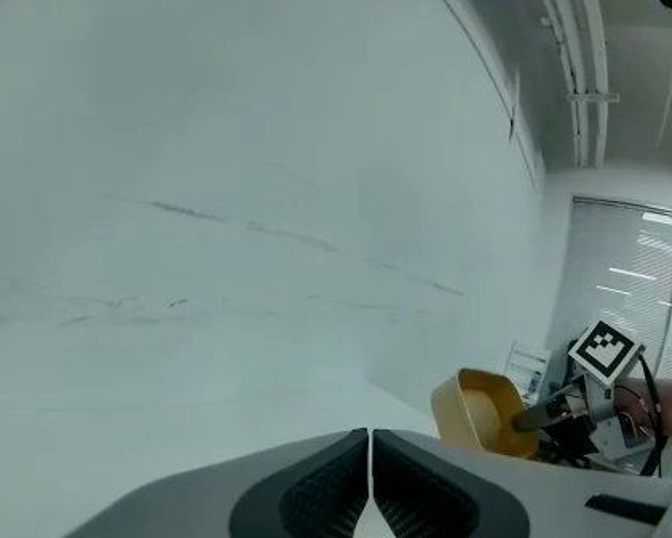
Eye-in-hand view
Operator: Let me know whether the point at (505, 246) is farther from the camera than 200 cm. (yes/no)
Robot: No.
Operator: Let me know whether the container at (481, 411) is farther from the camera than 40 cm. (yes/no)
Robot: No.
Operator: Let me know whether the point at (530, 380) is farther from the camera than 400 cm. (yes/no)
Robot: No.
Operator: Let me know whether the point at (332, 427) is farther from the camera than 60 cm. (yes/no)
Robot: No.
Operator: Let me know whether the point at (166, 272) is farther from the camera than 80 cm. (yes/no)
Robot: No.
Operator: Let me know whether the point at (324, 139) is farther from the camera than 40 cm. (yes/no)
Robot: Yes.
